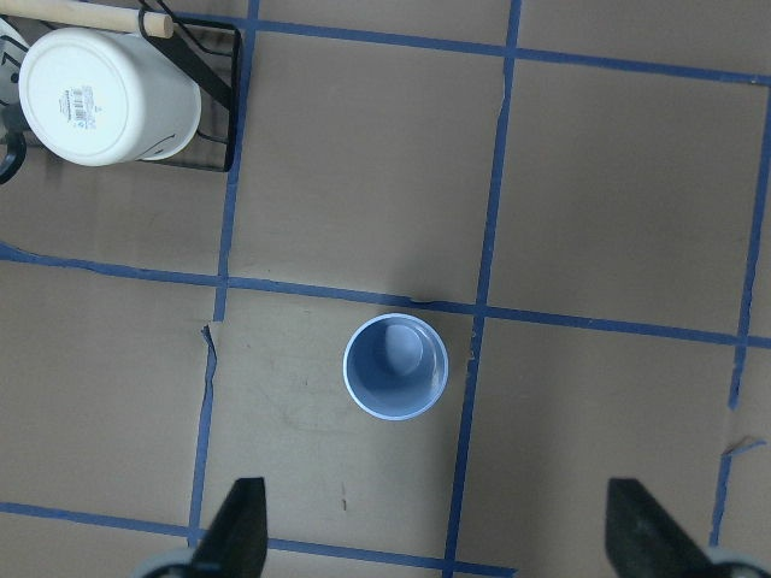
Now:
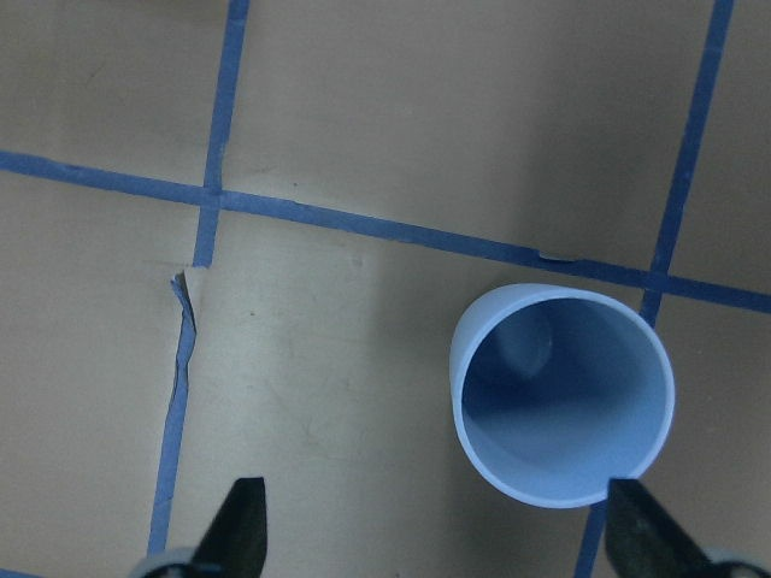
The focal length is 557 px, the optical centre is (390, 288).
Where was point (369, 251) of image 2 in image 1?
[313, 304]
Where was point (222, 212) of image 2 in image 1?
[228, 289]
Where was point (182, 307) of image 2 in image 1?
[208, 345]
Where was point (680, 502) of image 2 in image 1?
[511, 442]
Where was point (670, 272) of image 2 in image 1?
[487, 304]
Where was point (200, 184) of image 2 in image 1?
[216, 274]
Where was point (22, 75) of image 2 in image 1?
[114, 221]
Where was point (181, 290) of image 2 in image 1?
[207, 335]
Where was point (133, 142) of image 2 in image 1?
[177, 254]
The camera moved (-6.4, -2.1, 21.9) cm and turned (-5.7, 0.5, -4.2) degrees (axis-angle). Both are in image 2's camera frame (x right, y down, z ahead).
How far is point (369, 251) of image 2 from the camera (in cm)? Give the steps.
In image 1: (313, 304)
Lens distortion: small
Corrected for the turn = (313, 304) rotated by (5.7, -0.5, 4.2) degrees = (309, 243)
Shift in x = 309 - 369 = -60 px
Pixels from centre = 309 - 390 = -81 px
Depth = (focal length * move right - pixels from centre * move ahead) / shift = (557 * (-6.4) - (-81) * 21.9) / (-60) = (-3564.8 - (-1773.9)) / (-60) = -1790.9 / (-60) = 29.8 cm
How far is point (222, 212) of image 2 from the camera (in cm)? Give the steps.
In image 1: (228, 289)
Lens distortion: small
Corrected for the turn = (228, 289) rotated by (5.7, -0.5, 4.2) degrees = (224, 221)
Shift in y = 221 - 212 = 9 px, too small to triangulate
Estimated depth ~ 29.5 cm
